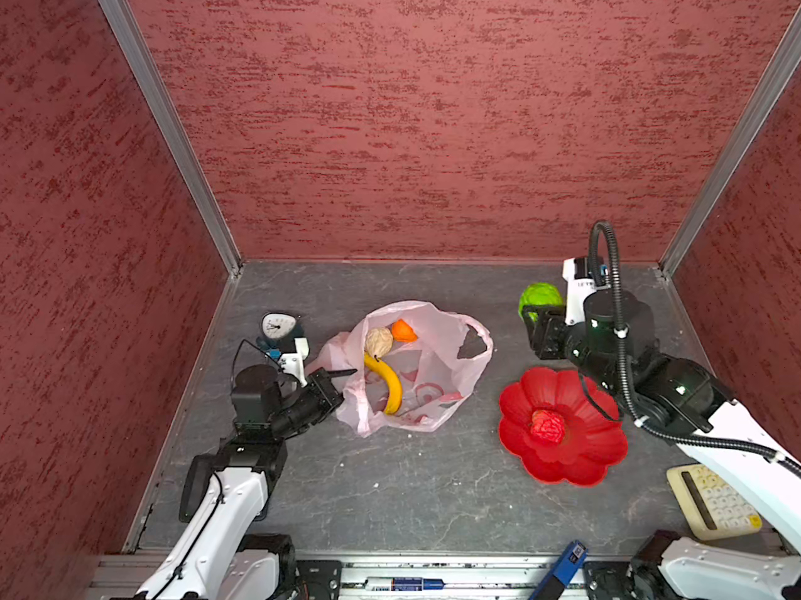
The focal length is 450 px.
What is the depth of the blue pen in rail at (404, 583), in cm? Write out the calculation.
Opposite edges: (365, 583), (444, 583)
Actual span: about 13.1 cm
Apparent span = 444 - 365 = 79 px
Depth = focal length * actual span / apparent span = 450 * 13.1 / 79 = 74.6 cm
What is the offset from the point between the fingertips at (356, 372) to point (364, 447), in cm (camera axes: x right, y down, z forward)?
0.1, 16.4, 9.4
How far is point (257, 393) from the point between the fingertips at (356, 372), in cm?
22.3
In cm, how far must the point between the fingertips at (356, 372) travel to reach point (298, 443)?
22.3
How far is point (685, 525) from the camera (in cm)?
82.0
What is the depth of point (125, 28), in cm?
80.3
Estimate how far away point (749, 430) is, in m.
0.453
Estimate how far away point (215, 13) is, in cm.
80.2
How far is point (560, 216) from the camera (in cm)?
115.4
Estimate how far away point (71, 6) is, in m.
0.713
